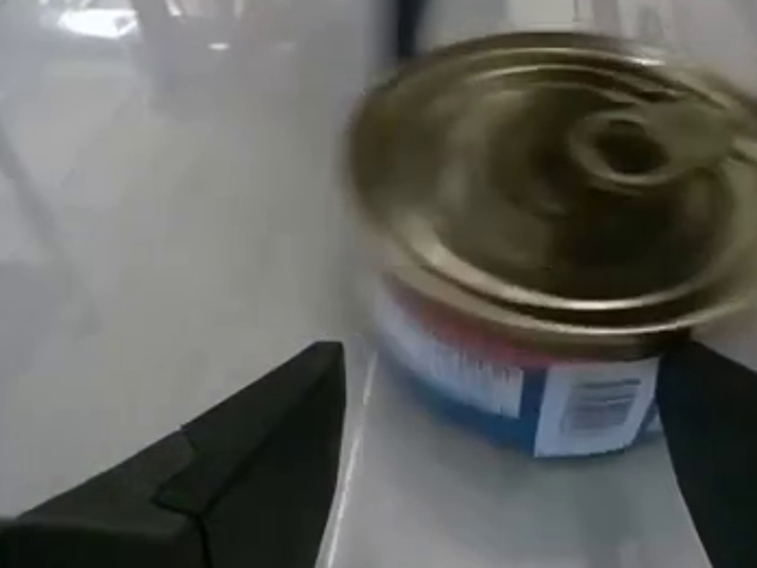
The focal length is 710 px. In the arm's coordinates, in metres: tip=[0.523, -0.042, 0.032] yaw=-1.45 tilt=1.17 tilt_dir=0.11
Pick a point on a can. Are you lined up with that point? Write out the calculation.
Can: at (575, 220)
Where the gripper would land if lowered vertically: (504, 371)
Offset right in the image ≈ 0.013 m
Offset up in the image ≈ 0.022 m
Image right, in the arm's axes = (cos(yaw), sin(yaw)) = (cos(-1.45), sin(-1.45)) = (0.121, -0.993)
Image up, in the arm's axes = (-sin(yaw), cos(yaw)) = (0.993, 0.121)
Move = offset right · image right + offset up · image up = 0.013 · (0.121, -0.993) + 0.022 · (0.993, 0.121) = (0.023, -0.010) m
New position = tip + move = (0.523, -0.042) + (0.023, -0.010) = (0.546, -0.052) m
Distance to move = √(0.023² + (-0.010)²) = 0.025 m
Lined up (within 0.02 m)? 0.025 ≥ 0.02, so no
